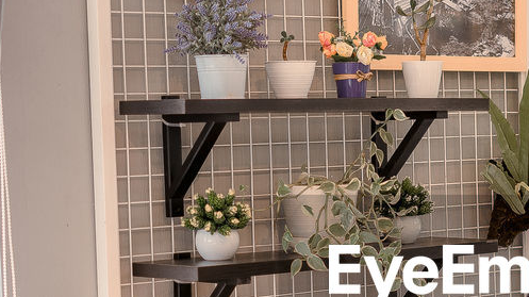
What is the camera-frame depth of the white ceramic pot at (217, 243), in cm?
266.6
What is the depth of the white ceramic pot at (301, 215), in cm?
285.9
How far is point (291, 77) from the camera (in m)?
2.791
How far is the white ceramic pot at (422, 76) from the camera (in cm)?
304.7
